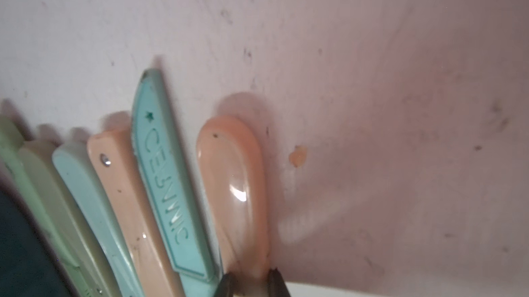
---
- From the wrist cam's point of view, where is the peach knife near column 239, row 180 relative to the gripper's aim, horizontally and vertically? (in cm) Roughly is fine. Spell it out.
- Left: one centimetre, then up: five centimetres.
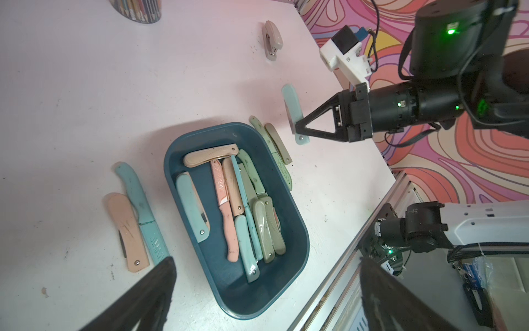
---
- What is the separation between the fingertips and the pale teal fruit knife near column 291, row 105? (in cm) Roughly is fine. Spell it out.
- Twenty-five centimetres.
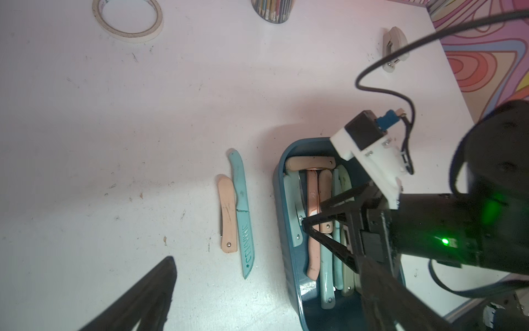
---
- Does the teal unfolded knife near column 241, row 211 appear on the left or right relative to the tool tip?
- Left.
